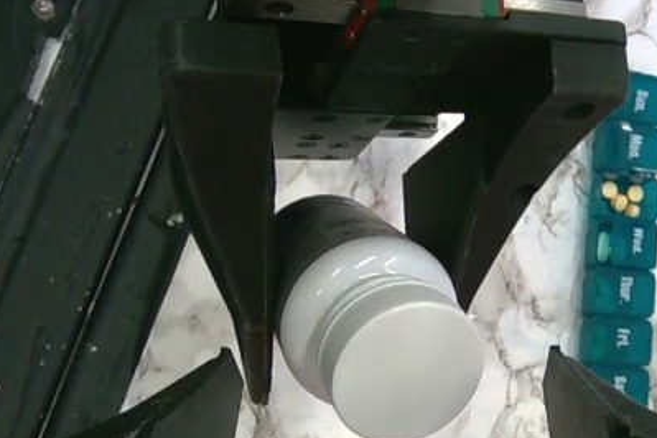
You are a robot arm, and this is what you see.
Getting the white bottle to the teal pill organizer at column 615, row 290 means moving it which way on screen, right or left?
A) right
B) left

A

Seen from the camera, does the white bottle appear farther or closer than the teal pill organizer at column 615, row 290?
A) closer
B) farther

A

